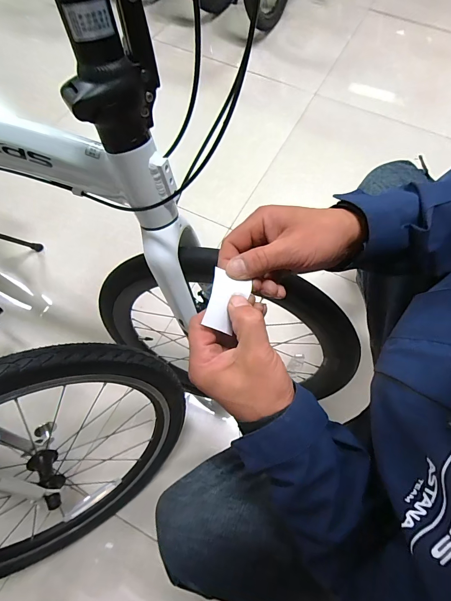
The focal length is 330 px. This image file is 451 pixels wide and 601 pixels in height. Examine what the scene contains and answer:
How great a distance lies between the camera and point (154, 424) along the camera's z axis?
2.017 feet

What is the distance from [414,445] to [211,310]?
0.602 feet

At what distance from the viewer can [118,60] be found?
0.274 metres

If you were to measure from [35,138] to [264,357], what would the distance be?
13.22 inches

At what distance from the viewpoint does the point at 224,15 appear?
4.893ft

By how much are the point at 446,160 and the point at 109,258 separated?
124.6 cm

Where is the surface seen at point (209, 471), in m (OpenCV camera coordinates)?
(-0.022, 0.239, 0.460)

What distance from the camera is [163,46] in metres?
1.386

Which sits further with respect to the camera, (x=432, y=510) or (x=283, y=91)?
(x=283, y=91)

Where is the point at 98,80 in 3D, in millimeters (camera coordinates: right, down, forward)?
(-104, -181, 270)

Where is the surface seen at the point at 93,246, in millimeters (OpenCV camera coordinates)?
(-373, -152, 933)

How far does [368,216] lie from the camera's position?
30.7cm

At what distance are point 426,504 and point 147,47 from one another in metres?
0.401

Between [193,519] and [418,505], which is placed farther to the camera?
[193,519]

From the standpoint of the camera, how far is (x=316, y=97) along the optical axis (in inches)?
51.45

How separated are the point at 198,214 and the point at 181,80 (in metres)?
0.674

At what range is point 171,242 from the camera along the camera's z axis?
0.399m

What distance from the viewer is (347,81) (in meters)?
1.336

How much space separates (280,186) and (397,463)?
100.1cm

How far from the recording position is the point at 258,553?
1.243ft

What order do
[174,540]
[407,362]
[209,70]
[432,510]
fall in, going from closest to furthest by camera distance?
[432,510]
[407,362]
[174,540]
[209,70]

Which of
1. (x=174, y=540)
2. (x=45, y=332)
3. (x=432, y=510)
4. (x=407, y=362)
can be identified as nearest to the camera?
(x=432, y=510)
